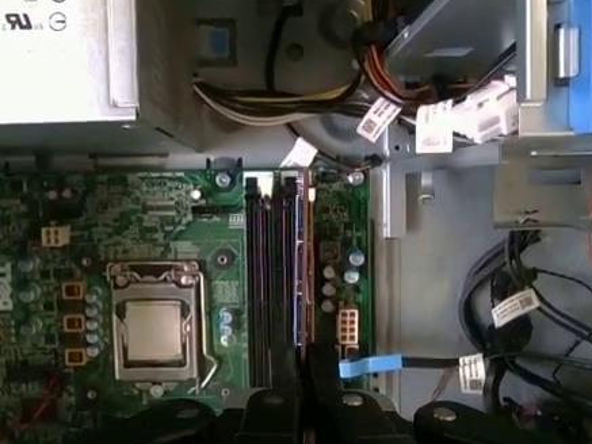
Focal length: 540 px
### Compute the norm of the vector from the silver processor socket at (157, 335) to the spot at (568, 85). [inches]
That's roughly 8.9 inches.

### Next: depth of the silver processor socket at (157, 335) minus depth of the spot at (148, 431). [inches]
7.3 inches behind.

### So how far is the spot at (583, 404) from the spot at (148, 431) (inches)?
approx 10.8 inches

### Compute the depth difference, the spot at (27, 417) minus the spot at (568, 85). [inches]
by 5.5 inches

### How far from the camera would you say the spot at (583, 404) is (inches)?
11.7 inches or so.

